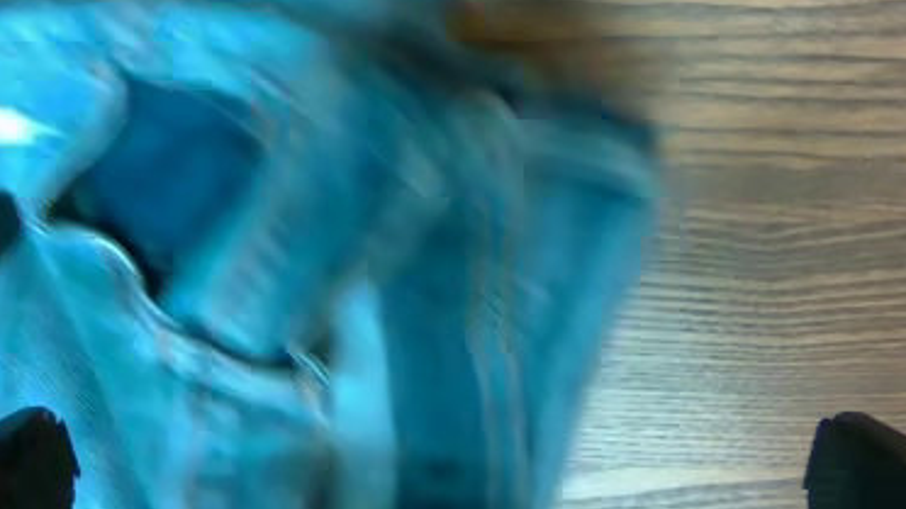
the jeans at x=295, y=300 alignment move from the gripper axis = Left 1.7 inches, down 2.6 inches.
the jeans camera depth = 9.4 inches.
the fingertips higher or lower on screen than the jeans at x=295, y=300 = Lower.
